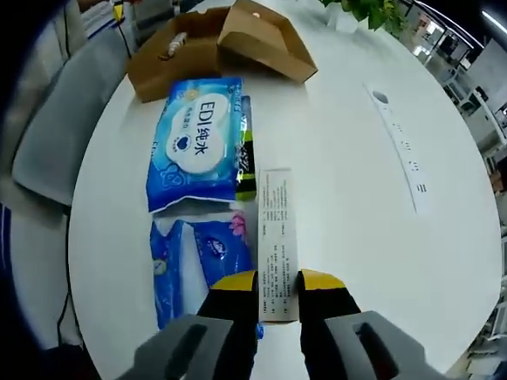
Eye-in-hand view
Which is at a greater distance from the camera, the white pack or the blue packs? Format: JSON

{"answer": "blue packs"}

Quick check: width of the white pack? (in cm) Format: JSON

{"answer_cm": 2.6}

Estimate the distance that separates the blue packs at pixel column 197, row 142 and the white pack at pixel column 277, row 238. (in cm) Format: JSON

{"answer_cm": 13.4}

